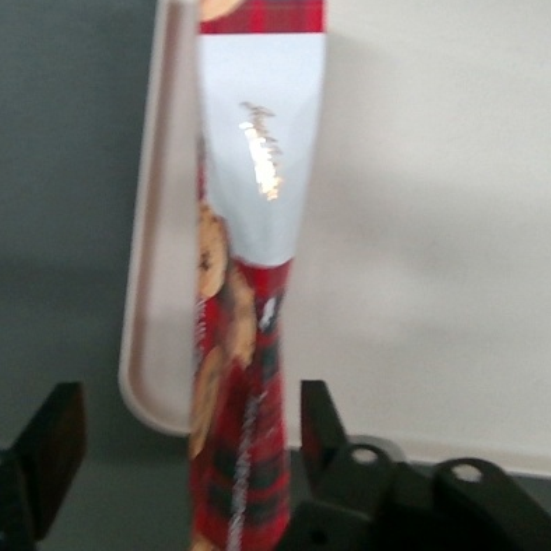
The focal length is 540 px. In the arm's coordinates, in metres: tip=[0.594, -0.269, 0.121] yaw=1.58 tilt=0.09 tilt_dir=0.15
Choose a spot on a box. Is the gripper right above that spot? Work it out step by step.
Box: at (258, 160)
Spot straight below the gripper: (197, 272)
Error right in the picture: about 0.024 m
Error up in the picture: about 0.069 m
Picture right, in the arm's axes = (cos(yaw), sin(yaw)) = (cos(1.58), sin(1.58)) = (-0.009, 1.000)
Picture up, in the arm's axes = (-sin(yaw), cos(yaw)) = (-1.000, -0.009)
Move = error right * picture right + error up * picture up = 0.024 * (-0.009, 1.000) + 0.069 * (-1.000, -0.009) = (-0.069, 0.023) m
Goal = tip + move = (0.594, -0.269) + (-0.069, 0.023) = (0.525, -0.246) m
Distance to move = sqrt((-0.069)^2 + 0.023^2) = 0.073 m
Lined up (within 0.02 m)? 0.073 >= 0.02, so no
